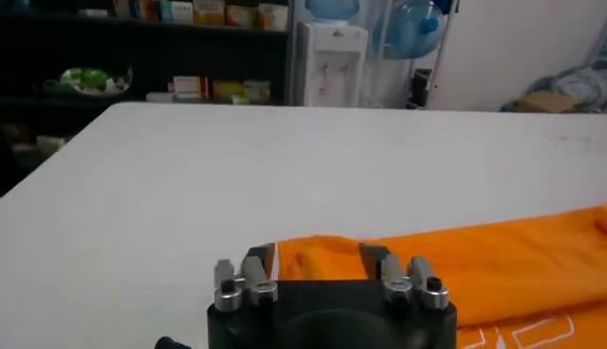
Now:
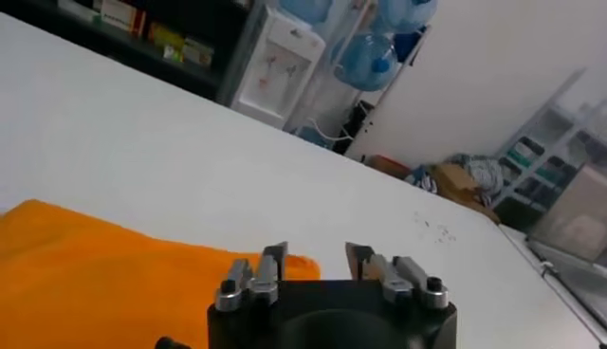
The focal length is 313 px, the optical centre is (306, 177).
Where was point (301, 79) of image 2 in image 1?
[356, 72]
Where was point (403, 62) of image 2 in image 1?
[448, 12]
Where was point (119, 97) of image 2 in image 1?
[264, 126]
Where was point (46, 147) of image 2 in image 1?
[255, 170]
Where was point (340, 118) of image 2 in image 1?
[402, 94]
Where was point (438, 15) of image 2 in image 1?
out of view
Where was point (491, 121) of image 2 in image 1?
[566, 29]
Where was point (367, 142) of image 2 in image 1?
[437, 104]
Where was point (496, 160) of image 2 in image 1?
[589, 67]
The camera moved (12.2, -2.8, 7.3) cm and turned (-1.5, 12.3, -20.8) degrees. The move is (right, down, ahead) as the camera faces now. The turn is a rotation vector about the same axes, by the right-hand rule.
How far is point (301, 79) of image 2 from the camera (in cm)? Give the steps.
Same point in image 1: (356, 72)
Lens distortion: small
Corrected for the turn = (356, 72) rotated by (1.5, -12.3, 20.8) degrees = (325, 78)
Shift in x = 325 - 301 = 24 px
Pixels from centre = 325 - 306 = 19 px
Depth = (focal length · move right - pixels from centre · move ahead) / shift = (313 · 12.2 - 19 · 7.3) / 24 = (3818.6 - 138.7) / 24 = 3679.9 / 24 = 153.3 cm
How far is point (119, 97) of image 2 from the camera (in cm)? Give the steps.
Same point in image 1: (264, 126)
Lens distortion: small
Corrected for the turn = (264, 126) rotated by (1.5, -12.3, 20.8) degrees = (218, 90)
Shift in x = 218 - 119 = 99 px
Pixels from centre = 218 - 306 = -88 px
Depth = (focal length · move right - pixels from centre · move ahead) / shift = (313 · 12.2 - (-88) · 7.3) / 99 = (3818.6 - (-642.4)) / 99 = 4461 / 99 = 45.1 cm
